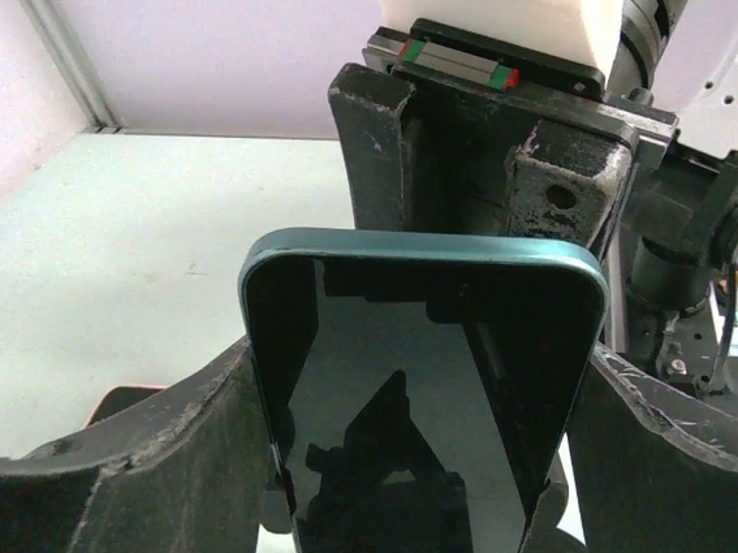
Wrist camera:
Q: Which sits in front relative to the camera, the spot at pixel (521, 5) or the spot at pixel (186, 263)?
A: The spot at pixel (521, 5).
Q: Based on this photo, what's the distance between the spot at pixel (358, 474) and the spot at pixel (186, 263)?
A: Approx. 501 millimetres.
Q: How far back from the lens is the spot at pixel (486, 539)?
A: Approx. 147 millimetres.
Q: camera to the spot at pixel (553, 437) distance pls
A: Approx. 121 millimetres.
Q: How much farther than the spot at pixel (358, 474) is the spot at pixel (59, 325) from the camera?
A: Approx. 429 millimetres.
